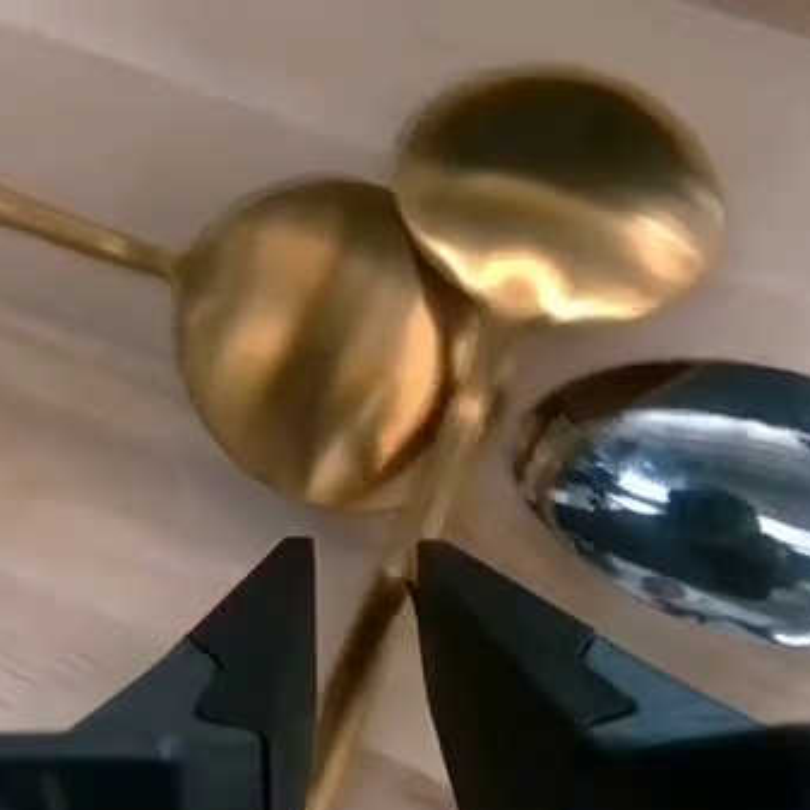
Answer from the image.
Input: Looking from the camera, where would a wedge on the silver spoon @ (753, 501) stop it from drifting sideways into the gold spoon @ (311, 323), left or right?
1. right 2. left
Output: 2. left
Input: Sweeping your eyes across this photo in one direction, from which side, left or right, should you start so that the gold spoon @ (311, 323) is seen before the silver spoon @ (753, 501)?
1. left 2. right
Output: 1. left
